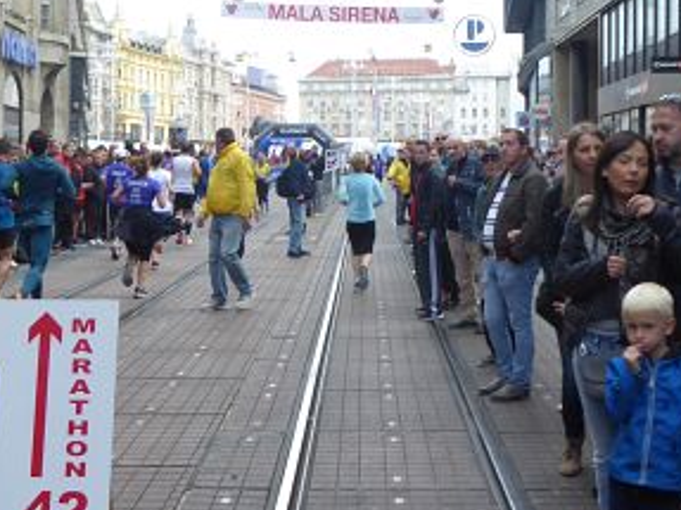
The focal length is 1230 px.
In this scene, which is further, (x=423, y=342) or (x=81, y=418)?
(x=423, y=342)

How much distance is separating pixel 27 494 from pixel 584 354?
2.34 metres

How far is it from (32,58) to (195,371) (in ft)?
118

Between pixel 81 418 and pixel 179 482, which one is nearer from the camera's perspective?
pixel 81 418

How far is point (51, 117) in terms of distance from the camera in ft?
157

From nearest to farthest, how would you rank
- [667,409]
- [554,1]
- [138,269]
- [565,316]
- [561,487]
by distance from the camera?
1. [667,409]
2. [565,316]
3. [561,487]
4. [138,269]
5. [554,1]

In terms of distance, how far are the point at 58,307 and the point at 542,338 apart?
7692 mm

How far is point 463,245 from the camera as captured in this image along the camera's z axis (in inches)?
494

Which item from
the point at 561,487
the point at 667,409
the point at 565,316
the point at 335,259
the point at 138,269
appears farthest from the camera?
the point at 335,259

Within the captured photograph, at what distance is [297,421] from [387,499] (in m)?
1.70

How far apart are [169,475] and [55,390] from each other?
1833 millimetres

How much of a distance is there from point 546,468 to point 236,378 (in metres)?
3.22

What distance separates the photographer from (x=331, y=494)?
6.40 metres

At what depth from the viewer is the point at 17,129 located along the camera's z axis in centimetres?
4345

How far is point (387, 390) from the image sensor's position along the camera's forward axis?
9.12m

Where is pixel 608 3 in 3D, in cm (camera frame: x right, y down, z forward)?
(845, -792, 3821)

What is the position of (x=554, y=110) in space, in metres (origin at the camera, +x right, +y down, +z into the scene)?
(8.70, -5.89, 49.69)

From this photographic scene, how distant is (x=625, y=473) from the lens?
441cm

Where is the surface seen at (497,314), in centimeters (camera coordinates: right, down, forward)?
(111, 42, 871)

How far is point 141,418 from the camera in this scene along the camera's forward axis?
805cm

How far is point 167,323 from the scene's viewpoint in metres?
12.3
